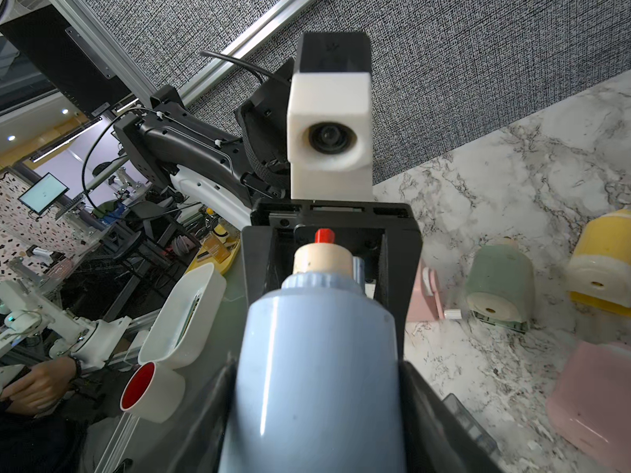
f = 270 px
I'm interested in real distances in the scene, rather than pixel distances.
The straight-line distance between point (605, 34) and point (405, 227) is 27.3in.
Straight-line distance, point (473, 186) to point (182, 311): 30.0in.
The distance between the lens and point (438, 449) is 2.8in.
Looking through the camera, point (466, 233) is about 17.1in away.
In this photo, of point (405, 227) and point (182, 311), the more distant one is point (182, 311).
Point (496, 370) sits 12.0in from the camera.
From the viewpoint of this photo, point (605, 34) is 19.2in away.
